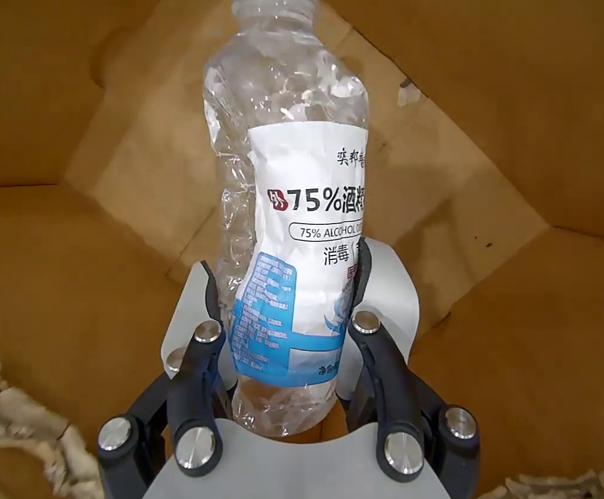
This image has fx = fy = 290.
In this photo, of the surface at (274,353) and the surface at (56,245), the one closer to the camera is the surface at (274,353).
The range from the camera to the surface at (284,397) is 107mm.
Measured from the camera, the surface at (304,44) is 86mm away.
The actual distance between the surface at (274,353) and the surface at (483,294) is close to 158mm.
The camera is separated from the surface at (483,294) by 186mm.
The depth of the surface at (329,8) is 167mm.
The actual distance between the surface at (284,397) and the surface at (56,245) is close to 174mm.
